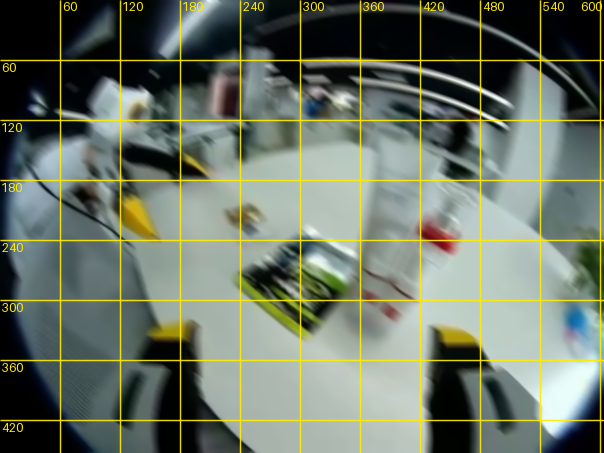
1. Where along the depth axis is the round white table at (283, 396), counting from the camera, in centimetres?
Seen from the camera, the round white table at (283, 396) lies at a depth of 13.9 centimetres.
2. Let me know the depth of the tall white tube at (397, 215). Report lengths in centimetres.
In this image, the depth of the tall white tube at (397, 215) is roughly 16.4 centimetres.
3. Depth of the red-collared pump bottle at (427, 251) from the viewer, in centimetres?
Measured from the camera, the red-collared pump bottle at (427, 251) is 14.1 centimetres away.
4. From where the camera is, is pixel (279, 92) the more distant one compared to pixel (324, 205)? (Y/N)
Y
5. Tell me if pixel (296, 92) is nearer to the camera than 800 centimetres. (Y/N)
Y
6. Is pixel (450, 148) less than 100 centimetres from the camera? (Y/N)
N
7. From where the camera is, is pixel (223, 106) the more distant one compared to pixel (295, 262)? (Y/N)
Y
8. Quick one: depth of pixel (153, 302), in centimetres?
Seen from the camera, pixel (153, 302) lies at a depth of 19.2 centimetres.
